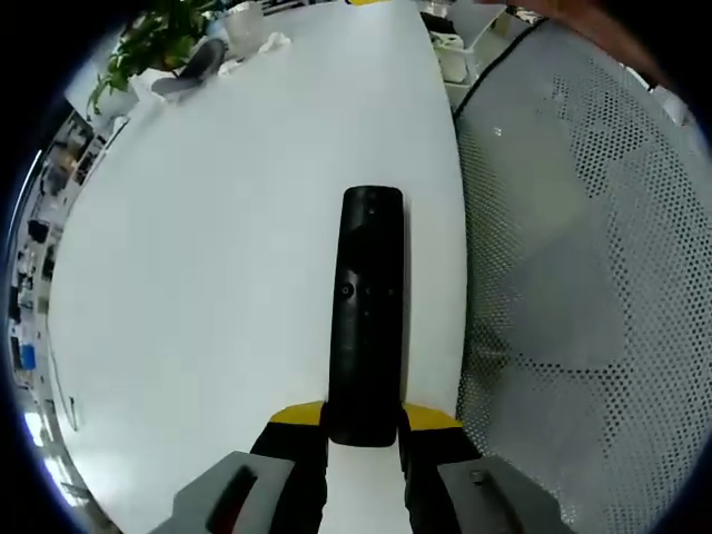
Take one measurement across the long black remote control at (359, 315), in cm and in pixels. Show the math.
Real size ≈ 3.4 cm
Edges: (333, 314), (402, 318)
Size in the image = √((402 − 333)² + (318 − 314)²) = 69 px
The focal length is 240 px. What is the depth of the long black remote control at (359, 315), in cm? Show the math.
Distance = focal length × real size ÷ size in the image = 240 × 3.4 ÷ 69 = 11.8 cm
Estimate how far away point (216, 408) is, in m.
0.123
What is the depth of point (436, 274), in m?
0.137
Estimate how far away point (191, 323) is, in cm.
13.6
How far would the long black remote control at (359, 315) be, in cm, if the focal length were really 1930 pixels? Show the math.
Distance = focal length × real size ÷ size in the image = 1930 × 3.4 ÷ 69 = 95.1 cm
